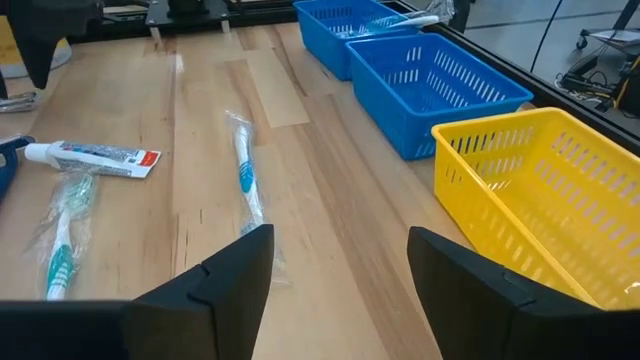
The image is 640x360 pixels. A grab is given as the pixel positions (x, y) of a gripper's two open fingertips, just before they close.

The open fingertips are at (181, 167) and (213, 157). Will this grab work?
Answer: No

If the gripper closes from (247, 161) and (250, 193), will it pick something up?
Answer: No

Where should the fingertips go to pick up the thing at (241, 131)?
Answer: [[227, 176], [266, 169]]

